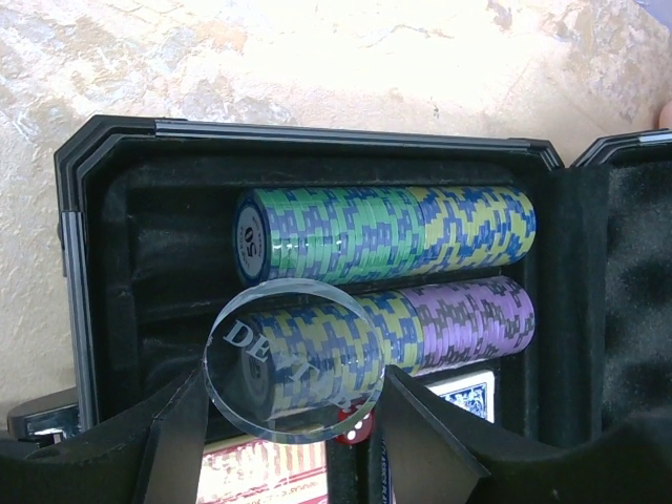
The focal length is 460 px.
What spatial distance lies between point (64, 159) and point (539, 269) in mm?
208

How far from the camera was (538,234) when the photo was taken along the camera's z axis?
8.96 inches

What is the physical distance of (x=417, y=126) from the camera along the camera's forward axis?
24.5cm

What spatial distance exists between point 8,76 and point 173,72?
0.190 ft

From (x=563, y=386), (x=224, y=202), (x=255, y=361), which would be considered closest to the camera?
(x=255, y=361)

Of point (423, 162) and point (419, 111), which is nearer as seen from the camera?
point (423, 162)

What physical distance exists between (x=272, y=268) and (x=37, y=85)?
10.8 cm

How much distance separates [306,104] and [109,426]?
0.166m

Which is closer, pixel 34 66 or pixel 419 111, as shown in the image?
pixel 34 66

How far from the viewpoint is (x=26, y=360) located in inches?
6.16

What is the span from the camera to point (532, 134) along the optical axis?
0.291 m

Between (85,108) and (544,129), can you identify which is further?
(544,129)

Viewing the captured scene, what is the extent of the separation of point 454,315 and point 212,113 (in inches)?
5.27

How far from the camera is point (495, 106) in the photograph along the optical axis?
0.898ft

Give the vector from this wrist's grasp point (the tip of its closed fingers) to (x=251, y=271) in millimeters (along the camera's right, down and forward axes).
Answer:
(-19, -31, 23)

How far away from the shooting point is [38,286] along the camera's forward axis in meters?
0.158

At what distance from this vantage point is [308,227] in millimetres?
161

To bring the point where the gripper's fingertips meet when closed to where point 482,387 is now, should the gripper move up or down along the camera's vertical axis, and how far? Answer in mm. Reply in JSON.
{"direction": "down", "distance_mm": 32}

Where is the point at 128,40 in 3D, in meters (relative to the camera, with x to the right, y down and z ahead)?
(-0.081, -0.082, 0.171)

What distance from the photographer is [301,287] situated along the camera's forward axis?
0.464ft

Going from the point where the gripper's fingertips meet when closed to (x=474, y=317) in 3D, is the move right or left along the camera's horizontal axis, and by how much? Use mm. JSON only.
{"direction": "right", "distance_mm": 73}

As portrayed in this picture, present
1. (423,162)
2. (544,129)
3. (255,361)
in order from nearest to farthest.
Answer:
(255,361), (423,162), (544,129)

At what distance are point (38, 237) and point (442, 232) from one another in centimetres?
15.6

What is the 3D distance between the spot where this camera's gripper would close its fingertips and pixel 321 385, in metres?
0.011

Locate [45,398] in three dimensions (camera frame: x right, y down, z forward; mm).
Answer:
(-88, 45, 131)

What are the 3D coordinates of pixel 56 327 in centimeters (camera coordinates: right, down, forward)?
(-10.4, 2.8, 16.1)

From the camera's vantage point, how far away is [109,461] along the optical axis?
0.200ft
